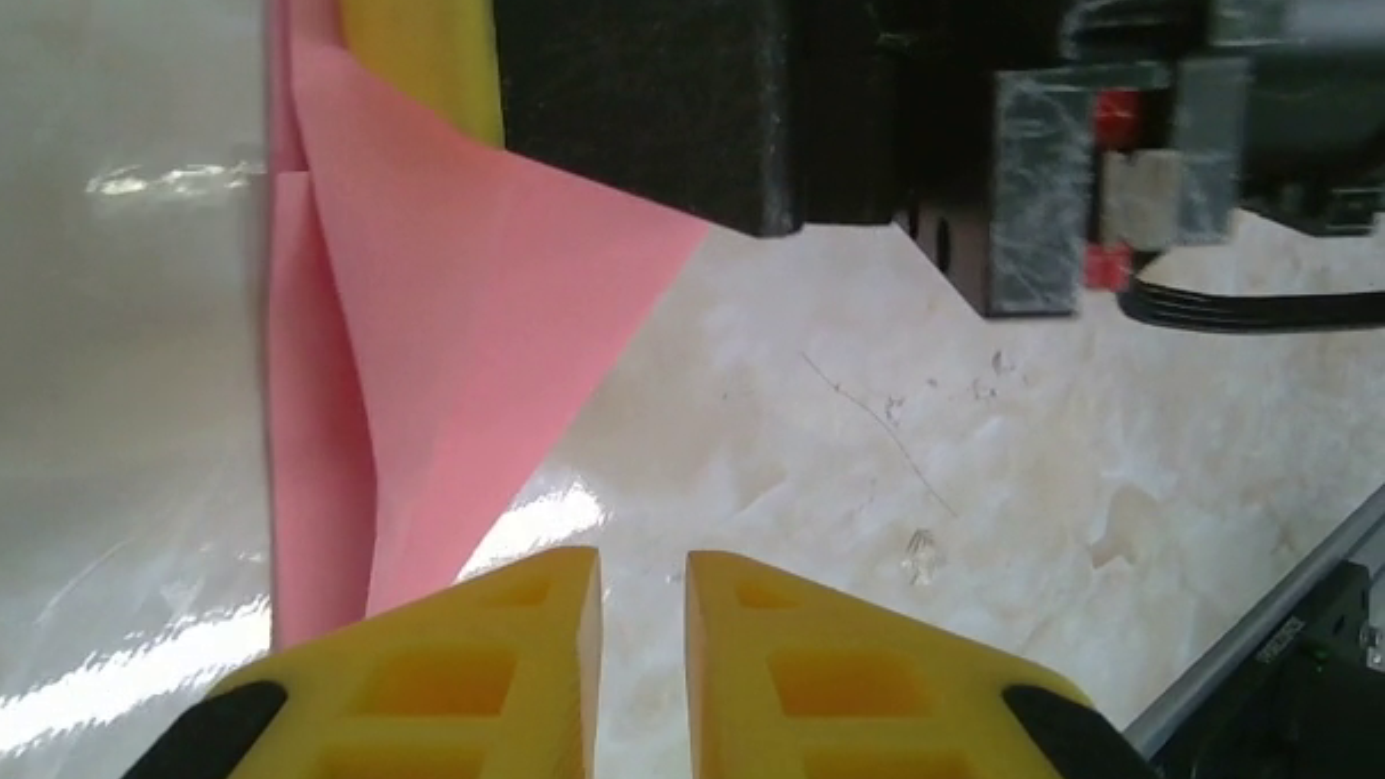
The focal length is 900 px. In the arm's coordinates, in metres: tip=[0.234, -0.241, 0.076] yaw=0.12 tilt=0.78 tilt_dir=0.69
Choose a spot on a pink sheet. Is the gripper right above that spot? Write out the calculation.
Pink sheet: at (462, 284)
Spot straight below the gripper: (389, 456)
Gap right in the image: about 0.013 m
Gap up in the image: about 0.027 m
Image right, in the arm's axes = (cos(yaw), sin(yaw)) = (cos(0.12), sin(0.12)) = (0.993, 0.120)
Image up, in the arm's axes = (-sin(yaw), cos(yaw)) = (-0.120, 0.993)
Move = gap right * image right + gap up * image up = 0.013 * (0.993, 0.120) + 0.027 * (-0.120, 0.993) = (0.010, 0.028) m
New position = tip + move = (0.234, -0.241) + (0.010, 0.028) = (0.244, -0.213) m
Length of the move = sqrt(0.010^2 + 0.028^2) = 0.030 m
Lined up (within 0.02 m)? 0.030 >= 0.02, so no
